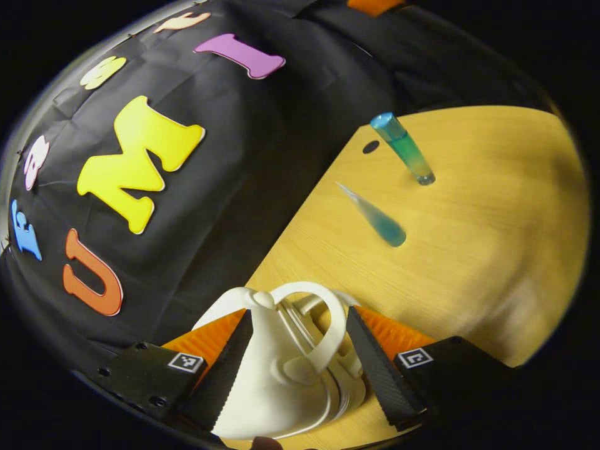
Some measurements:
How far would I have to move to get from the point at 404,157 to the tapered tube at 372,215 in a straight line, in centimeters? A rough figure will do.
11

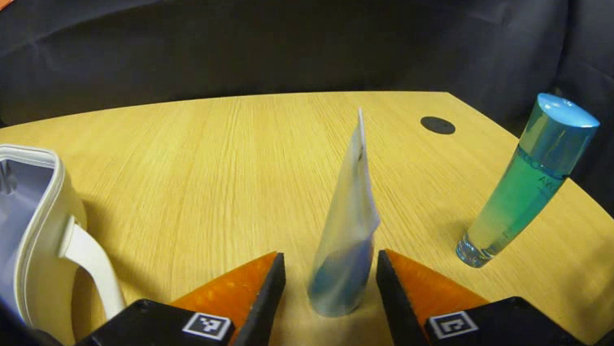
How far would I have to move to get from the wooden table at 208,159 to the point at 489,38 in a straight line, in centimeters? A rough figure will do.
51

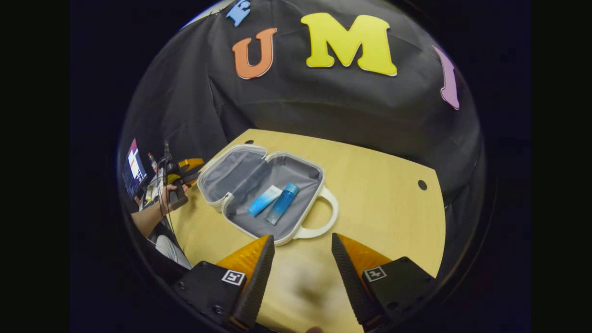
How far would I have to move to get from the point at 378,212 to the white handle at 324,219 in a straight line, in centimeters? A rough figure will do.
17

